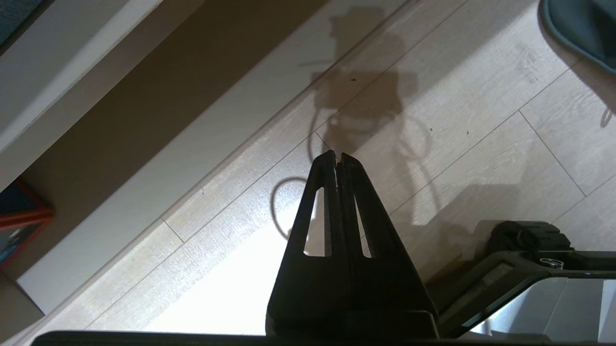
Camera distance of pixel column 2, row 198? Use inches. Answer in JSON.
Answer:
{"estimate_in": 16.6}
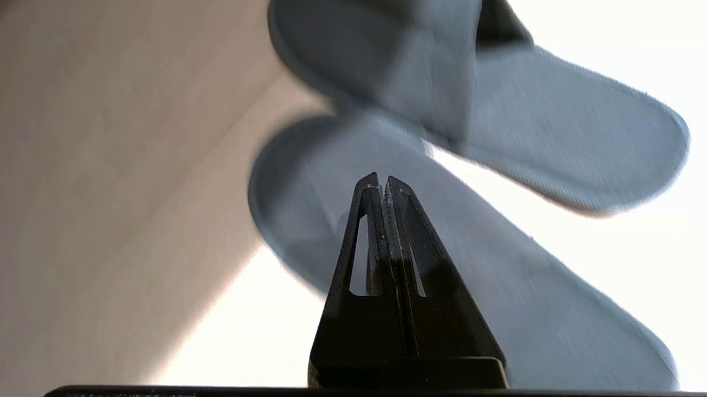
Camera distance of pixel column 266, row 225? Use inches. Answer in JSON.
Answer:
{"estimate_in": 8.3}
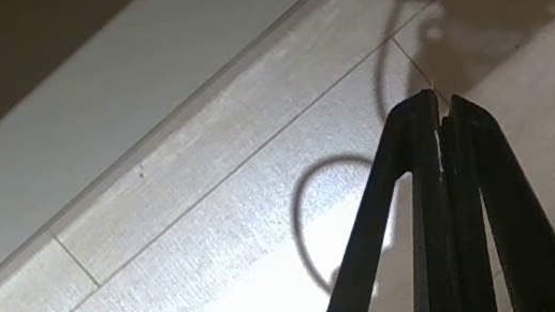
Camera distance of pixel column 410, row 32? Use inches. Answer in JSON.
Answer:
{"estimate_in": 20.7}
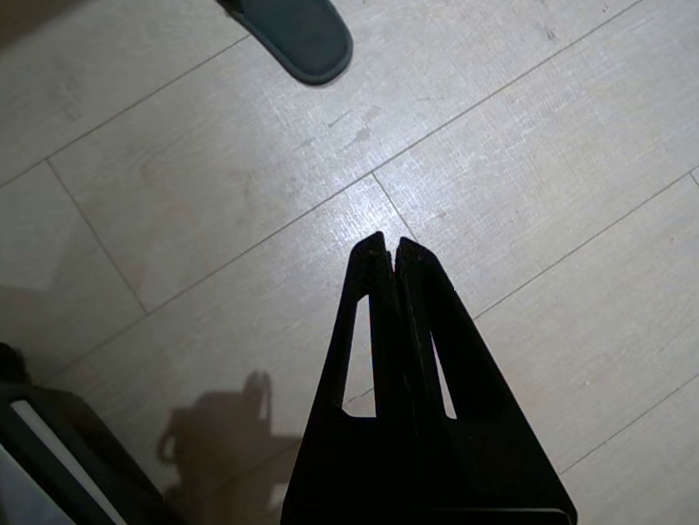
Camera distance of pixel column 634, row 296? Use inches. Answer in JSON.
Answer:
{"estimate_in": 23.8}
